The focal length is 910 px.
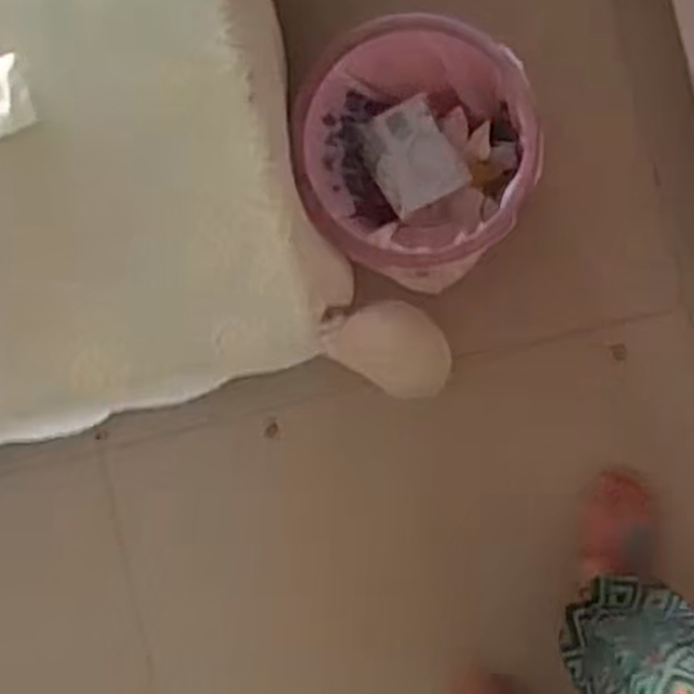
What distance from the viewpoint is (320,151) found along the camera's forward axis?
3.201ft

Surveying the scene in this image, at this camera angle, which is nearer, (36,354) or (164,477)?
(36,354)

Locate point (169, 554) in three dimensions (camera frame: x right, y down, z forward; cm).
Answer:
(-22.4, 27.8, 132.6)

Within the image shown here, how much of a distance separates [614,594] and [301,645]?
0.49 metres

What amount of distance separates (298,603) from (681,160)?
31.67 inches

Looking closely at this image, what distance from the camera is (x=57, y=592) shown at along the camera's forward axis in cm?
172.9

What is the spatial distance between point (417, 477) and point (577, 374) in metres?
0.27

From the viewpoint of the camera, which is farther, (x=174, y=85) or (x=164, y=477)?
(x=164, y=477)

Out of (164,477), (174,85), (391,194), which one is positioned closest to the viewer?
(174,85)

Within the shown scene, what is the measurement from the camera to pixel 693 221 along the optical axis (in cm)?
113.3

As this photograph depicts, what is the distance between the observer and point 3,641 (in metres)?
1.77

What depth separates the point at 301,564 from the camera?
131.2 cm

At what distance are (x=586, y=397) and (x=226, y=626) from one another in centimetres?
59.3

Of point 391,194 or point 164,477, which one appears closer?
point 391,194

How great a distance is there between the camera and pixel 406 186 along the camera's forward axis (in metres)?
0.98

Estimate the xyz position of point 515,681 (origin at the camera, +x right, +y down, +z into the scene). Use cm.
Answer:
(24.4, 47.3, 128.0)

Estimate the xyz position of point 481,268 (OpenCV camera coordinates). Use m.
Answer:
(0.200, -0.114, 1.301)

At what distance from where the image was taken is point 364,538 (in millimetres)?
1321

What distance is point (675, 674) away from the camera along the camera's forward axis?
2.338 feet

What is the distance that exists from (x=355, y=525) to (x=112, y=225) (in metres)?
0.65

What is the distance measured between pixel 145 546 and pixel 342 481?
27.2 cm

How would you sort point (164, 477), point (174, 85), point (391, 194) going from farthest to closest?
point (164, 477), point (391, 194), point (174, 85)

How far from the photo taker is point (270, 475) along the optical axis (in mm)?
1281
